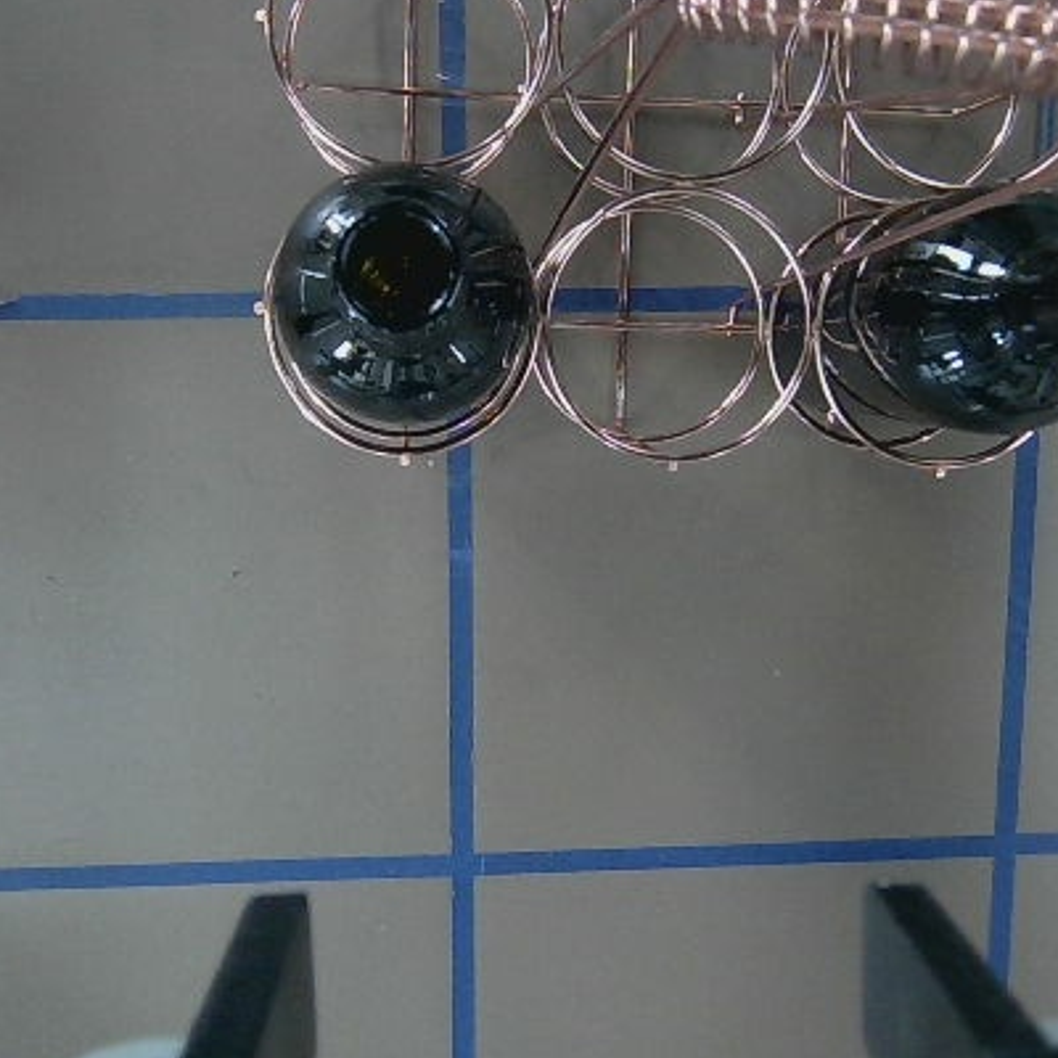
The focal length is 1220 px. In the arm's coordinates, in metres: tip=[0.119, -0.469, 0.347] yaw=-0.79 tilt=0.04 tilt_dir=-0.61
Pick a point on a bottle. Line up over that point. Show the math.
Bottle: at (1001, 318)
Going straight down, the gripper lands at: (489, 557)
Gap right in the image ≈ 0.130 m
Gap up in the image ≈ 0.088 m
Image right, in the arm's axes = (cos(yaw), sin(yaw)) = (cos(-0.79), sin(-0.79)) = (0.704, -0.710)
Image up, in the arm's axes = (-sin(yaw), cos(yaw)) = (0.710, 0.704)
Move = gap right * image right + gap up * image up = 0.130 * (0.704, -0.710) + 0.088 * (0.710, 0.704) = (0.154, -0.030) m
Goal = tip + move = (0.119, -0.469) + (0.154, -0.030) = (0.273, -0.499) m
Length of the move = sqrt(0.154^2 + (-0.030)^2) = 0.157 m
Lined up to begin with (within 0.02 m)? 0.157 >= 0.02, so no
